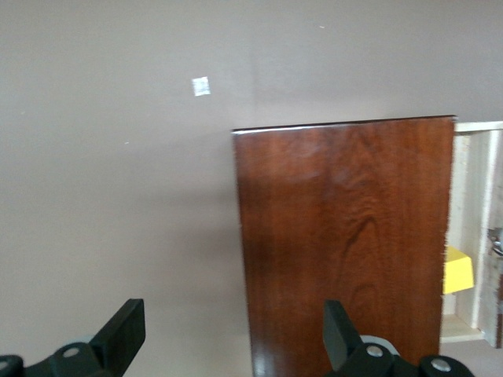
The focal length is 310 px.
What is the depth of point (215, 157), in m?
0.557
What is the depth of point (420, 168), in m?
0.356
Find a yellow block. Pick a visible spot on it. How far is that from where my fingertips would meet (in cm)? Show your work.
Where the fingertips would meet: pixel (234, 307), depth ≈ 16.4 cm
Yellow block: pixel (458, 269), depth ≈ 43.3 cm
Forward = object depth - fingertip depth = 43.3 - 16.4 = 26.9 cm
Right of the fingertips ≈ 30.4 cm
Down from the fingertips ≈ 4.8 cm
Straight-line distance = √(forward² + right² + down²) = √(26.9² + 30.4² + 4.8²) = 40.9 cm
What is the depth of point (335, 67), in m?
0.529
